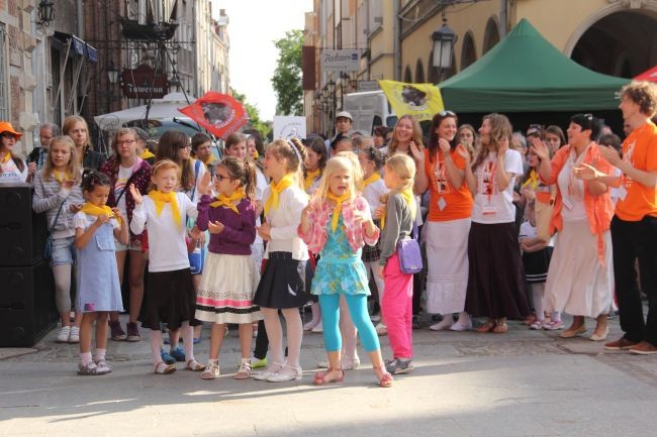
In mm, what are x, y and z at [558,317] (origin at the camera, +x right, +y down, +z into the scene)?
(2136, 920, 9711)

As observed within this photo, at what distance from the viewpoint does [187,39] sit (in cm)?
5431

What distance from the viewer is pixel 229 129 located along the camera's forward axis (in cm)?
1452

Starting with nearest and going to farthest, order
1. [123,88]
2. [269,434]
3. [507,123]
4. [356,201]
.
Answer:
[269,434] < [356,201] < [507,123] < [123,88]

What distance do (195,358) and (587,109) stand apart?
686cm

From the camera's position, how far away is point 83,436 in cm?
583

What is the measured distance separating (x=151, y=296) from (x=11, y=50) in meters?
8.86

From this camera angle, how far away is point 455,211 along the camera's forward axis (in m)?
9.63

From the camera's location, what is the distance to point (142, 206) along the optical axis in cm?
762

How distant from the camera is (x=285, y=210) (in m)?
7.27

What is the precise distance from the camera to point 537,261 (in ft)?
33.3

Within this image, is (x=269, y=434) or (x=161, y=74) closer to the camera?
(x=269, y=434)

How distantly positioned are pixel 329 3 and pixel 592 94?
170 ft

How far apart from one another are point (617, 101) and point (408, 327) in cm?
676

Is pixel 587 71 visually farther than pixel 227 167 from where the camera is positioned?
Yes

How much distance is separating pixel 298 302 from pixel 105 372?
1613mm

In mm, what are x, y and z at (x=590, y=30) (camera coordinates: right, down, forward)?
(6354, -4554, 25328)

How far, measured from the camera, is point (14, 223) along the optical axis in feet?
28.8

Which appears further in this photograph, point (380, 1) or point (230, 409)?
point (380, 1)

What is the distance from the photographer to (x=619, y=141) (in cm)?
1052

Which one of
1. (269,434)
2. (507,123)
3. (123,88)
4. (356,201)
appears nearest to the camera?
(269,434)

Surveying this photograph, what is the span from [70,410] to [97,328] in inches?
54.0

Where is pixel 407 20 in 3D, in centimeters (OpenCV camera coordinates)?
(255, -636, 3356)
